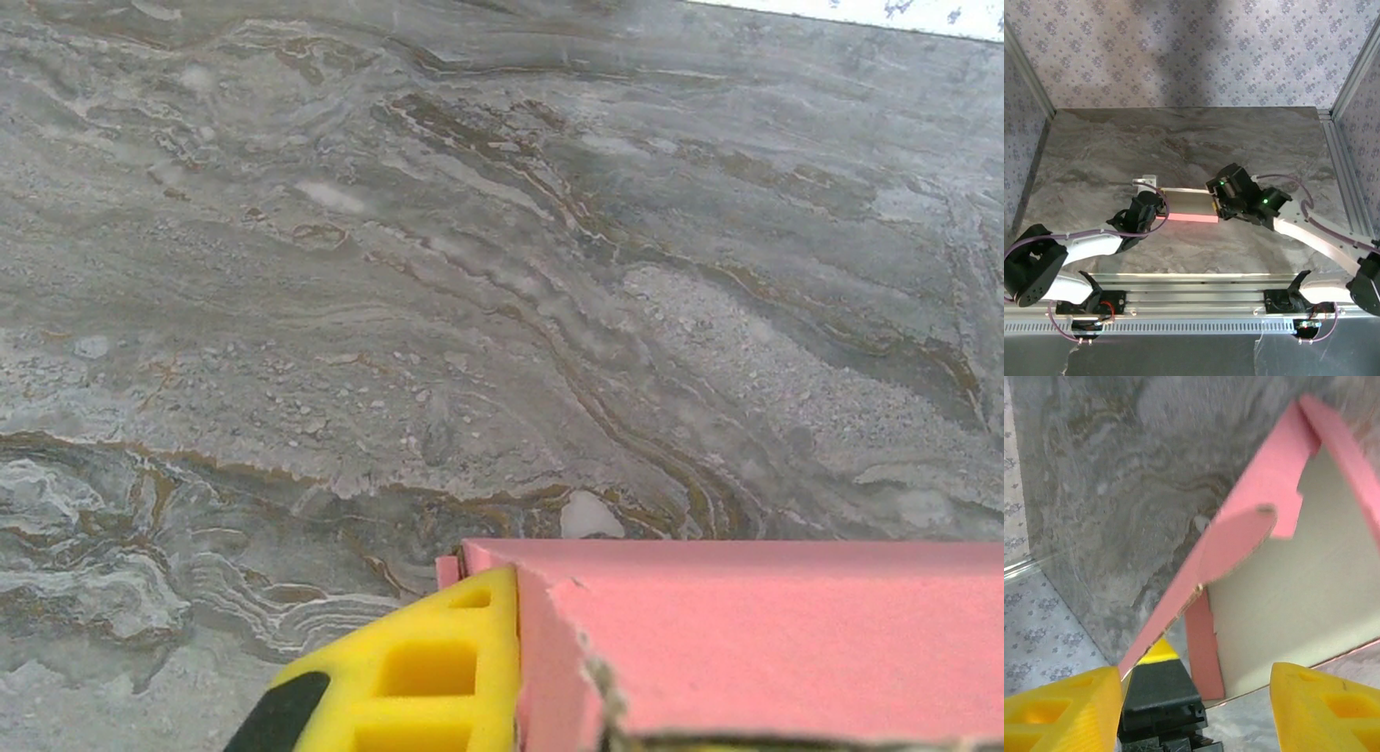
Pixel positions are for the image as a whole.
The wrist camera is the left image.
Can you measure the surface at (129, 448) to the surface at (344, 666)? Use mm.
164
Can you measure the surface at (318, 270) to the surface at (307, 204)? Use mm.
41
Can you measure the surface at (599, 88) to the surface at (404, 213)? Use mm.
171
Depth reading at the surface at (318, 270)? Use mm.
249
How far off is the surface at (599, 88) from whoever took this picture? Use mm.
370
the surface at (404, 213) vs the surface at (129, 448), which is further away
surface at (404, 213)
